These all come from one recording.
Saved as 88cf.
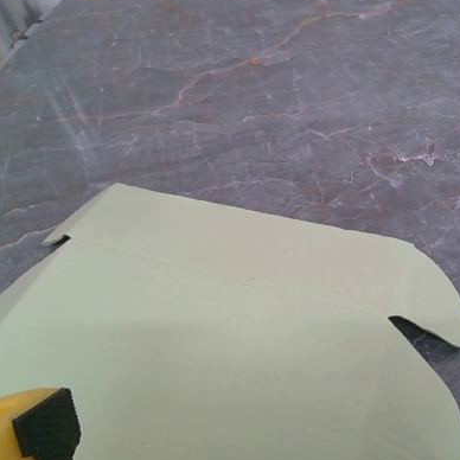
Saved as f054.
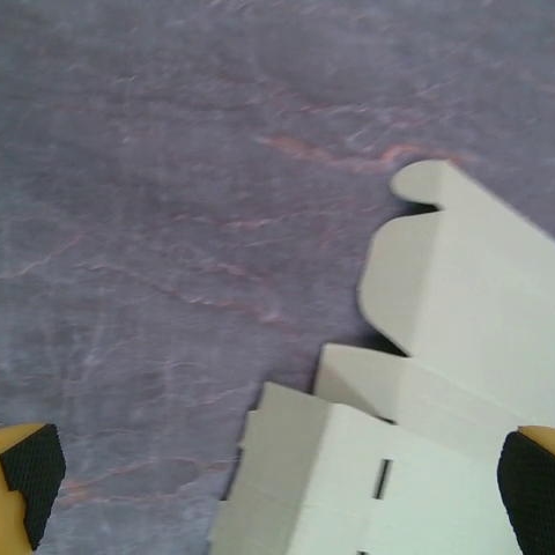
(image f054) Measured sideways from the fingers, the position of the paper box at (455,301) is 11 cm right.
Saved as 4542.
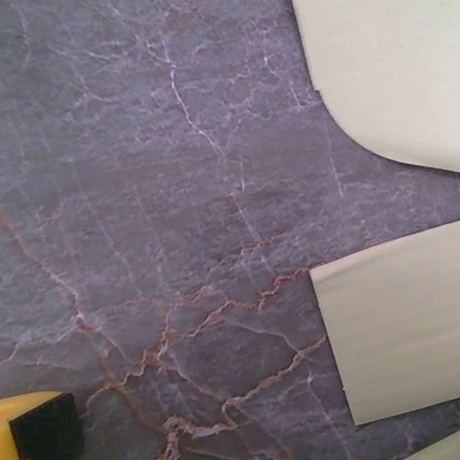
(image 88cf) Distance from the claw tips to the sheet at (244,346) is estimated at 9 cm.
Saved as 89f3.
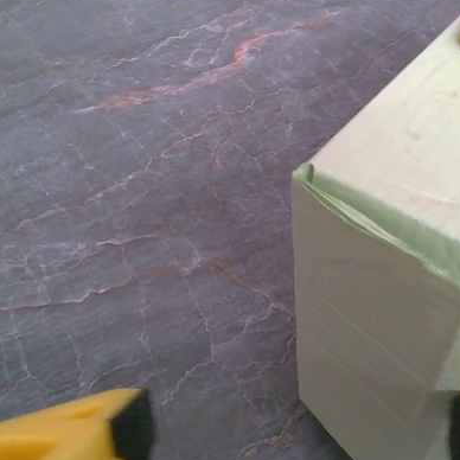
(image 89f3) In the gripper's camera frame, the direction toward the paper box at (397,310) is up.
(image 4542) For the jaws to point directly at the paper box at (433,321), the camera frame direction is up.
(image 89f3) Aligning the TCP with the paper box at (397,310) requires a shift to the right.
